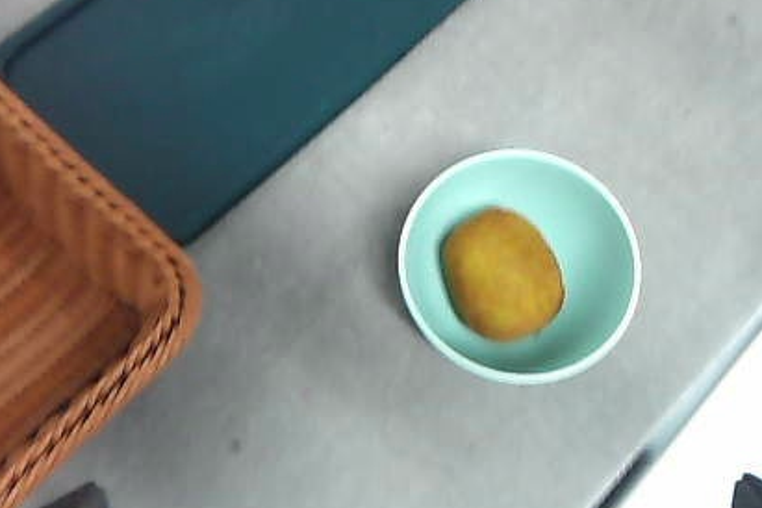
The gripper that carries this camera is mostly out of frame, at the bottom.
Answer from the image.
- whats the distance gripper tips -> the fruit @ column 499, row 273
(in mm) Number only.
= 304
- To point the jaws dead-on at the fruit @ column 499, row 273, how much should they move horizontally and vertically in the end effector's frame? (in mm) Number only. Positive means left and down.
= [-37, 65]
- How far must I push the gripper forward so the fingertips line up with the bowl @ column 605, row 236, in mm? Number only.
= 314
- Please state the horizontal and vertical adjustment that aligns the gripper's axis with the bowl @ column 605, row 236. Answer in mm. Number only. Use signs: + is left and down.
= [-93, 51]
